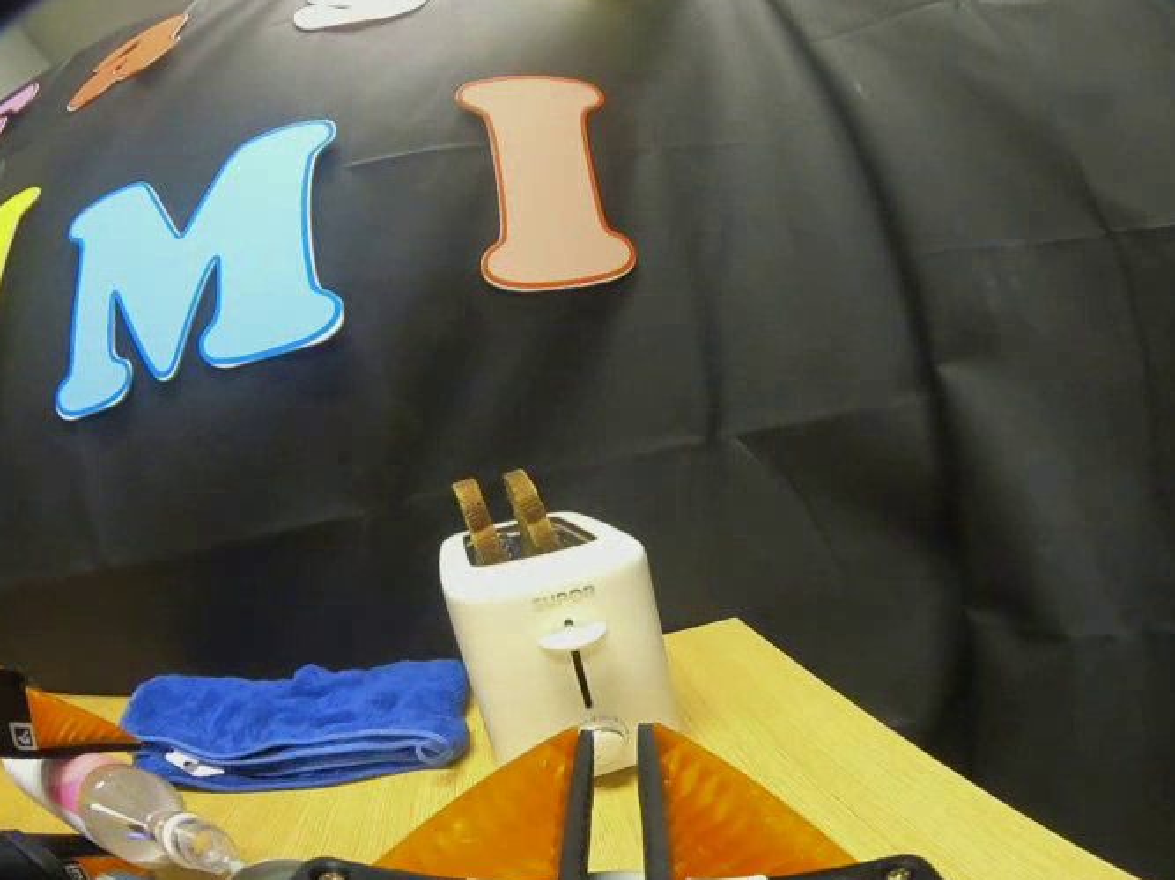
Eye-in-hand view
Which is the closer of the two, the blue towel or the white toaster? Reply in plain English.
Going with the white toaster.
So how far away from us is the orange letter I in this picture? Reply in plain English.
The depth is 50.4 cm.
